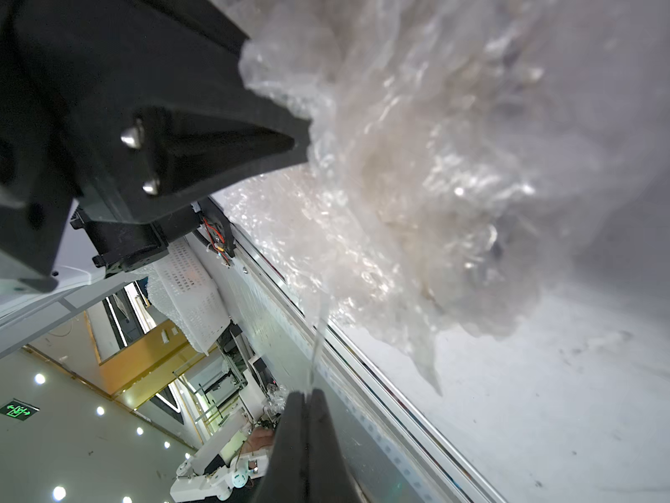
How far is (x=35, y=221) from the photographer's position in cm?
6.8

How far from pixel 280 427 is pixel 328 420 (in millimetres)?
13

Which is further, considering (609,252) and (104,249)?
(104,249)

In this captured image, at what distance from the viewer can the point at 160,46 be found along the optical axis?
6.1 cm

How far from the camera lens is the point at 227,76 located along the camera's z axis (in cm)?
6.8

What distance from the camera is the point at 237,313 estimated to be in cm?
64.0

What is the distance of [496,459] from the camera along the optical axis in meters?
0.160

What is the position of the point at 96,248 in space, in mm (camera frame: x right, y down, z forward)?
(-276, -3, 296)

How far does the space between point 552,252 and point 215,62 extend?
0.101 m

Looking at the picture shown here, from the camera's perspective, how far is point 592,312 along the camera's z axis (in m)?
0.090

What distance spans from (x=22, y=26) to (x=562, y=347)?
0.161 metres

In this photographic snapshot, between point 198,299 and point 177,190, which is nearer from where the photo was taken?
point 177,190

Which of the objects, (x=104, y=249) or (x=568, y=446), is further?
(x=104, y=249)

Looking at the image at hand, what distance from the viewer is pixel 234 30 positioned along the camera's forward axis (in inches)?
2.68

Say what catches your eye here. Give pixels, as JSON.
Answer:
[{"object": "bubble wrap", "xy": [428, 173]}]

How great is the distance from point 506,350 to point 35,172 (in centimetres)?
16.0

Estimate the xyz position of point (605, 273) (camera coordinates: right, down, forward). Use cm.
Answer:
(7.0, 0.5, 8.3)

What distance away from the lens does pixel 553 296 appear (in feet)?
0.312
